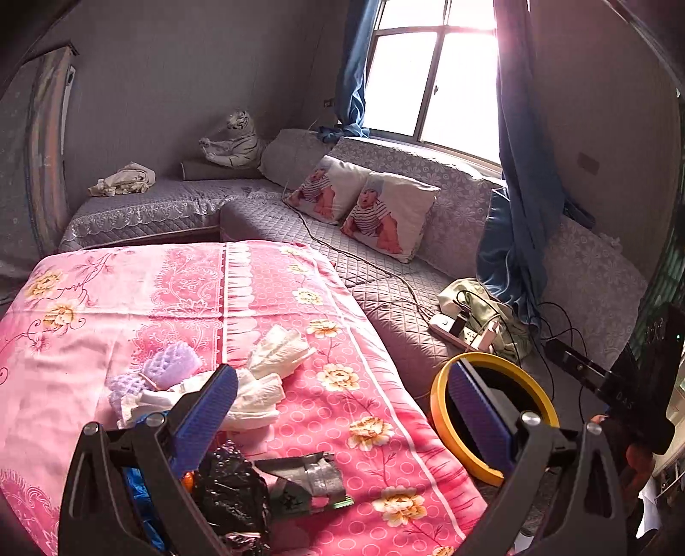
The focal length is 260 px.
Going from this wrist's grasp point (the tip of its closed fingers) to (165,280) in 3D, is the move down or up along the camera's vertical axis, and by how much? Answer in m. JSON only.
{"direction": "up", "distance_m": 0.054}

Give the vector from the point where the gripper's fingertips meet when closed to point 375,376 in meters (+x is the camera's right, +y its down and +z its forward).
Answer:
(0.043, 0.077, 0.200)

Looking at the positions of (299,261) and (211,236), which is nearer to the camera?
(299,261)

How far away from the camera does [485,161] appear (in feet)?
4.367

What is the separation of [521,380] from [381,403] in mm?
338

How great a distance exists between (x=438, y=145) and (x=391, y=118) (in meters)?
0.481

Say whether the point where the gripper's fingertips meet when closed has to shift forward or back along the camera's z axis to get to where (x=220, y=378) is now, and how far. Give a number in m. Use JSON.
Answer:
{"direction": "back", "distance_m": 0.036}

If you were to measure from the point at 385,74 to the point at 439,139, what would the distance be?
800 millimetres

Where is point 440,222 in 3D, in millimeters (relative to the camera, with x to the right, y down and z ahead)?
(443, -314, 1112)

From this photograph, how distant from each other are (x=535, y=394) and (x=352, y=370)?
0.383 m

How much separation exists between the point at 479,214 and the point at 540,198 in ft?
0.973

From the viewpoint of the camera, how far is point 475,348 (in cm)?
59.8

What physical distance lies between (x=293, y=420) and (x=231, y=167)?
214.9 centimetres

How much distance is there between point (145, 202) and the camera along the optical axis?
1058mm

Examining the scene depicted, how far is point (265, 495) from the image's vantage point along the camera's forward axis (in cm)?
15.2

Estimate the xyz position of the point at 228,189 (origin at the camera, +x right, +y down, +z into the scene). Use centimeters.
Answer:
(-75.9, -67.9, 154.6)

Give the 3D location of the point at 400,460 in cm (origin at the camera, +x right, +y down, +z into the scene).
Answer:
(6.1, 17.7, 22.9)

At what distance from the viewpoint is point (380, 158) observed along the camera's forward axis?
53.31 inches

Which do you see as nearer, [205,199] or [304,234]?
[304,234]

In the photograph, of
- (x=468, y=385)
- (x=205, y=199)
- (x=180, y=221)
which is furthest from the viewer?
(x=205, y=199)

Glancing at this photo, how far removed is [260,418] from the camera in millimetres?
219

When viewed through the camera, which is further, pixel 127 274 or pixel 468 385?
pixel 127 274

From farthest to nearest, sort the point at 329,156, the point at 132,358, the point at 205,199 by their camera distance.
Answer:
the point at 329,156, the point at 205,199, the point at 132,358

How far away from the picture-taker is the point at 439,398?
0.344 meters

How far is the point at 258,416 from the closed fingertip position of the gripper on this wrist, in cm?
14.4

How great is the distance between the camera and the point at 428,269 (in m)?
1.090

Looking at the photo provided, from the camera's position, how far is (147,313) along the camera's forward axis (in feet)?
1.049
